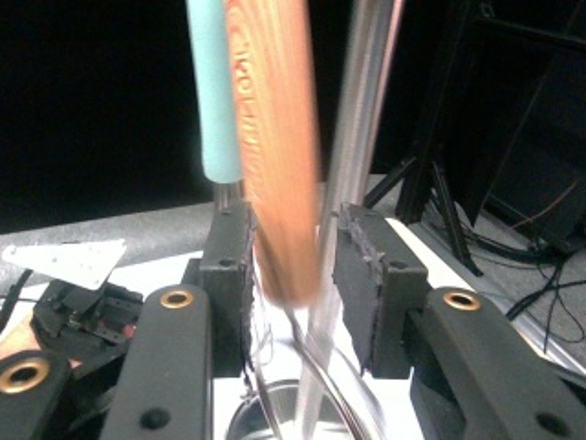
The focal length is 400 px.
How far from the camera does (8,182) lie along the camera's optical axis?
113.4 centimetres

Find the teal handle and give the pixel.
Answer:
(215, 90)

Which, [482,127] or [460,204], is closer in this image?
[482,127]

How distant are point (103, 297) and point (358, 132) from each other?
0.28m

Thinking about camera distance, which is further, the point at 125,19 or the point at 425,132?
the point at 425,132

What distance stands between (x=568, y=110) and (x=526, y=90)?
24.6 cm

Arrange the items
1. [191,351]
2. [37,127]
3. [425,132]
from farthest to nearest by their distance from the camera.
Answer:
[425,132]
[37,127]
[191,351]

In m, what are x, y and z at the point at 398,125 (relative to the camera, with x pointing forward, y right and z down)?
(1.625, 0.413, -0.375)

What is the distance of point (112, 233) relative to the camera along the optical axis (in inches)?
57.03

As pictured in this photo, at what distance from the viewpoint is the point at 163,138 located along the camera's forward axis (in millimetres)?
1257

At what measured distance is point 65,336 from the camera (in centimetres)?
30.3

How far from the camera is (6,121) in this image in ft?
3.39

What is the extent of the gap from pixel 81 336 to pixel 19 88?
3.277ft

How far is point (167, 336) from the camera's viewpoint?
59 mm

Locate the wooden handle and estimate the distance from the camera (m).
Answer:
[277, 147], 0.114 m

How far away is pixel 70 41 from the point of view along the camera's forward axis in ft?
3.24

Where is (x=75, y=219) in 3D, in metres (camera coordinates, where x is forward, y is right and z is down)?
(1.299, -0.744, -0.003)

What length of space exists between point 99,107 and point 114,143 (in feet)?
0.41

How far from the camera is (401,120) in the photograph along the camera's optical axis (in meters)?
1.60
